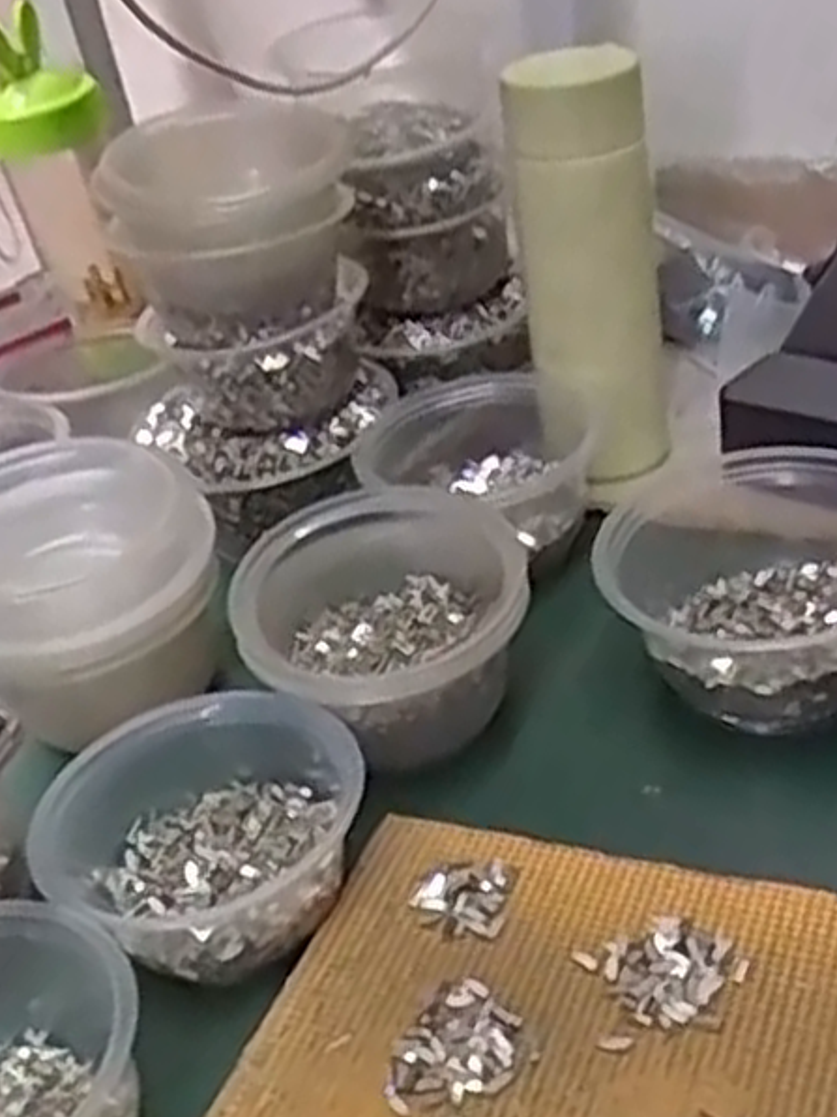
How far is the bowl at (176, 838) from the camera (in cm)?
48.9
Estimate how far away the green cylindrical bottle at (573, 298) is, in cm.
65.6
